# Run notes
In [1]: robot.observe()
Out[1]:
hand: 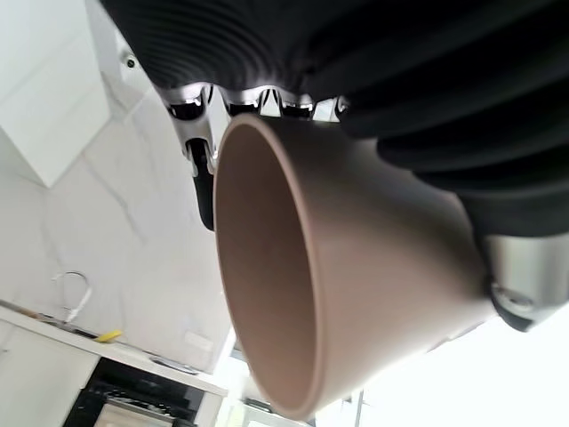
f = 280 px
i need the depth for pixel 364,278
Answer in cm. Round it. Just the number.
7

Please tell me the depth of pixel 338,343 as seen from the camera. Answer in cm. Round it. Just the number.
6

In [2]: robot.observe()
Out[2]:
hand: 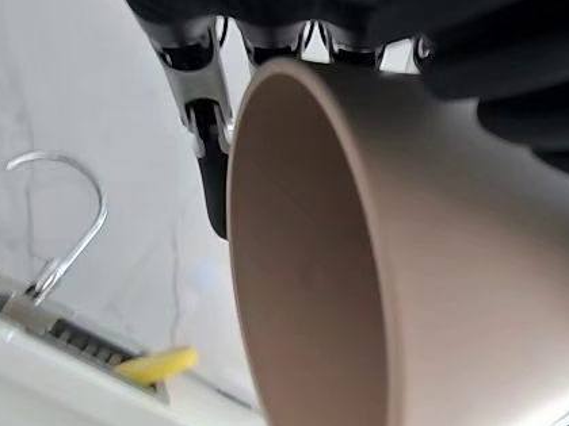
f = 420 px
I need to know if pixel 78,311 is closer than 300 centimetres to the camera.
yes

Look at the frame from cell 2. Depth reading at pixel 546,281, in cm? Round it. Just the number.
7

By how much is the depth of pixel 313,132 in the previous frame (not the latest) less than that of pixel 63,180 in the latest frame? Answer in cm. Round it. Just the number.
105

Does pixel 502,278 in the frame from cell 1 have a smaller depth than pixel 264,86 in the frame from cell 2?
yes

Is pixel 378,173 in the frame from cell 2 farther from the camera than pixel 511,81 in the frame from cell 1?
yes

